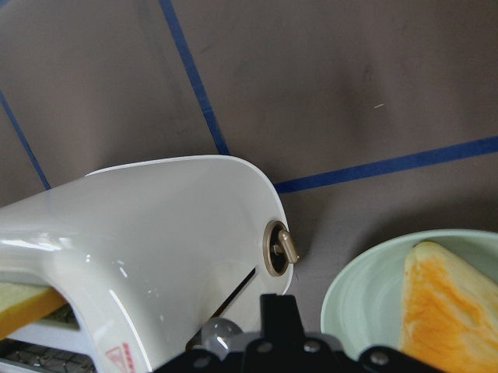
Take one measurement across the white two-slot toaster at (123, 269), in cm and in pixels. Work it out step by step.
Actual size ≈ 13.8 cm
Endpoints: (34, 283), (267, 249)
Size in the image = √((267 − 34)² + (283 − 249)²) = 235 px
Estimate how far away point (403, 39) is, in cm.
22.1
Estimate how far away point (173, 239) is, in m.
0.183
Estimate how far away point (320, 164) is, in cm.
27.4
